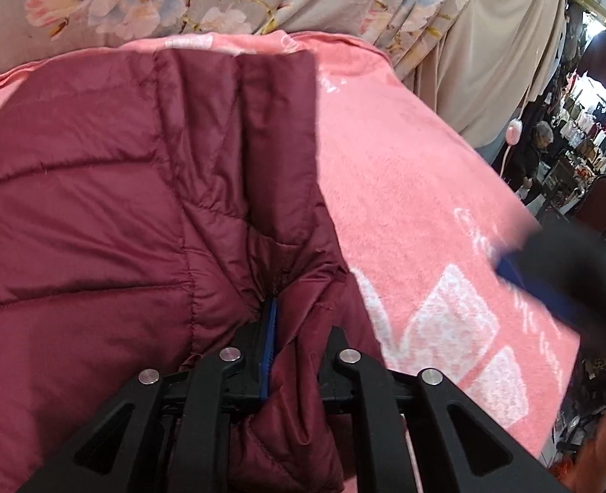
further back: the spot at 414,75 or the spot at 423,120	The spot at 414,75.
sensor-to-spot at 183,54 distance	12.0 centimeters.
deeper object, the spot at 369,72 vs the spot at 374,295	The spot at 369,72.
